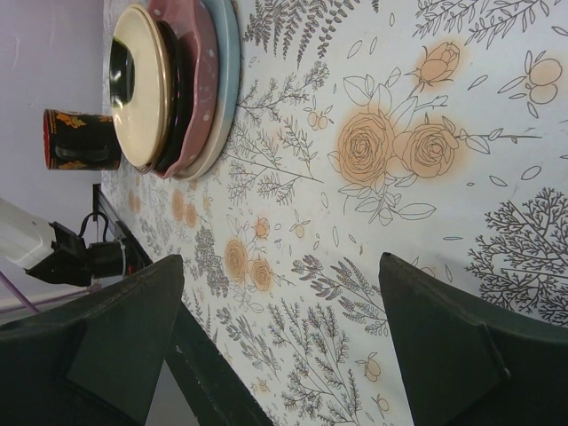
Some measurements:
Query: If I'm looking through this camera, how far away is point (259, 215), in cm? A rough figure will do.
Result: 29 centimeters
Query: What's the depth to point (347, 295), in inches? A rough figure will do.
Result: 8 inches
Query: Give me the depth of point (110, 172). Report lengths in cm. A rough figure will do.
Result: 72 centimeters
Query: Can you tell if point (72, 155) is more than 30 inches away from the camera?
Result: no
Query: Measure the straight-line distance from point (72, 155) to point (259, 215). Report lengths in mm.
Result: 458 millimeters
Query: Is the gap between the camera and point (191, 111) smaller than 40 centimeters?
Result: yes
